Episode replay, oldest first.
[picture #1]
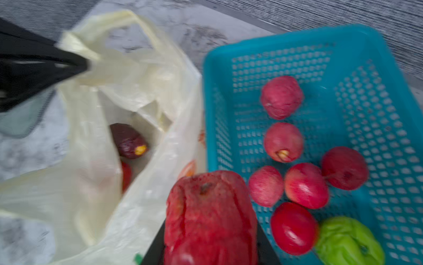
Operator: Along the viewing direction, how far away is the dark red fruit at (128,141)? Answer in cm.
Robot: 32.1 cm
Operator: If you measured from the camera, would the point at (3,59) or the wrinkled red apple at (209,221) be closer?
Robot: the wrinkled red apple at (209,221)
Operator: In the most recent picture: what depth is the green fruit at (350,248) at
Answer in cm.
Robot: 21.6 cm
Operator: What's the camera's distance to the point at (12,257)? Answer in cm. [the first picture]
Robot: 33.3 cm
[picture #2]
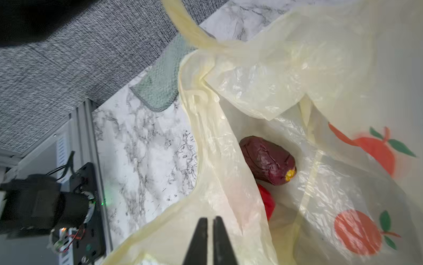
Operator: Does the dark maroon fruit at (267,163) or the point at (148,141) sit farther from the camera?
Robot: the point at (148,141)
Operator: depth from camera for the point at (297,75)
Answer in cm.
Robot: 12.8 cm
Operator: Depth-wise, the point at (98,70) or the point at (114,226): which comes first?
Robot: the point at (114,226)
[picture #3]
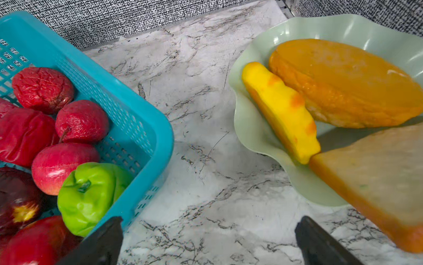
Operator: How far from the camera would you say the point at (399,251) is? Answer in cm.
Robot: 18.0 cm
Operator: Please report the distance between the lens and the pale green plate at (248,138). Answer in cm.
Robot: 19.2 cm
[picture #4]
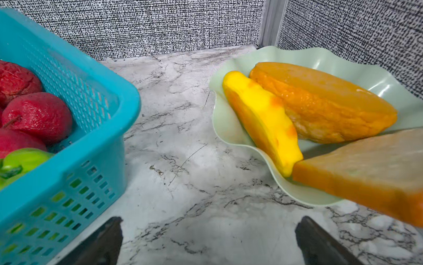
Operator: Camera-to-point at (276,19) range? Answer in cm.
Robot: 42.3 cm
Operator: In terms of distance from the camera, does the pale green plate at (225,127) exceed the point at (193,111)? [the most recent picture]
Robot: no
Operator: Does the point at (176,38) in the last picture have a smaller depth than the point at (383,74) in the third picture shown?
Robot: no
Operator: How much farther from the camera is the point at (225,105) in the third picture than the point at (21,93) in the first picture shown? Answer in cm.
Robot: 14.0 cm
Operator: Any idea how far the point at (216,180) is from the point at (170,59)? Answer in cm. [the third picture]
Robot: 22.6 cm
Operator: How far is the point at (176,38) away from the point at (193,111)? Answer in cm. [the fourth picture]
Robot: 23.9 cm
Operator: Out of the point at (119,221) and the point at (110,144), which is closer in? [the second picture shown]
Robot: the point at (119,221)
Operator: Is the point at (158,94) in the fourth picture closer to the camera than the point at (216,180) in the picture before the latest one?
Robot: no
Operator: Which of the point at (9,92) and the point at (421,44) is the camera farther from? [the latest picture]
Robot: the point at (9,92)
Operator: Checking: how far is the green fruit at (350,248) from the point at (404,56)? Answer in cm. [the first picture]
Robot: 32.4 cm
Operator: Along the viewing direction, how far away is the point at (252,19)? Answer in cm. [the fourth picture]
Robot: 44.2 cm
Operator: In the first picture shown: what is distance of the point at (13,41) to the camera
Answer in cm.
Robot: 12.9 cm
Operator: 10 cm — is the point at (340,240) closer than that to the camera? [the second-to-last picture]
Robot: no
